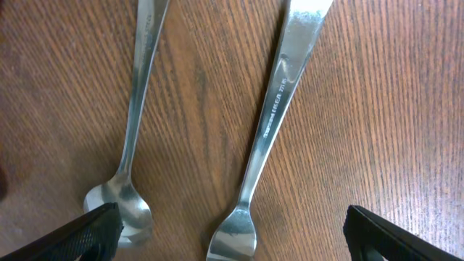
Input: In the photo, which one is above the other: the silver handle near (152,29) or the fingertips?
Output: the silver handle near (152,29)
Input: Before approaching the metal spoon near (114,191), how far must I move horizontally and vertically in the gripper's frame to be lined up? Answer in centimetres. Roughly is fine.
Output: 7 cm to the left / 2 cm down
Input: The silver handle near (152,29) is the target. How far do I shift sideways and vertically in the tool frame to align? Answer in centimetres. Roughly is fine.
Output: 4 cm to the left / 7 cm up
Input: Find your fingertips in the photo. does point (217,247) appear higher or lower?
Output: lower
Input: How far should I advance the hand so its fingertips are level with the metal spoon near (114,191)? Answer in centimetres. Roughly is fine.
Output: about 4 cm
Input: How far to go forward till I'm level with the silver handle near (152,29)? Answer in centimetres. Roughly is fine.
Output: about 5 cm
